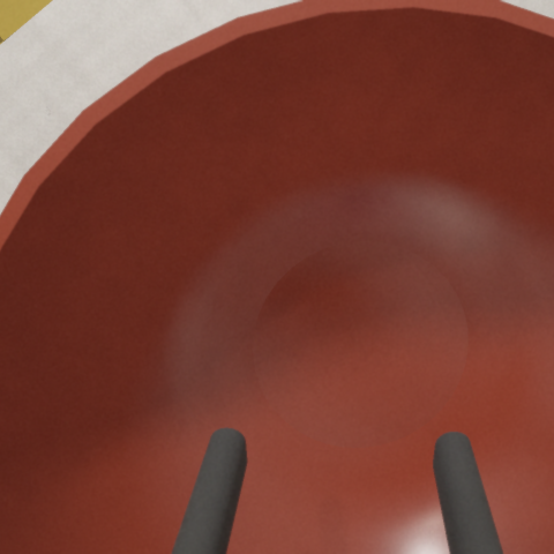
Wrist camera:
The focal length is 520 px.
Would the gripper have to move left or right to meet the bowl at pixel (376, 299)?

Confirmed: right.

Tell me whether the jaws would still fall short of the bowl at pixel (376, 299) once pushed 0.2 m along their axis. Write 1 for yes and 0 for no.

0

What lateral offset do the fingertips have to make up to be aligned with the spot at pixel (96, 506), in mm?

That's 65 mm to the left.

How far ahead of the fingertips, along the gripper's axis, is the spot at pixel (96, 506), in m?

Around 0.020 m forward.

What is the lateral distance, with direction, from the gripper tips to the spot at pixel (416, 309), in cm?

Around 2.4 cm to the right.

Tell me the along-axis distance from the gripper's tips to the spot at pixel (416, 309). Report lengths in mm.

74 mm.

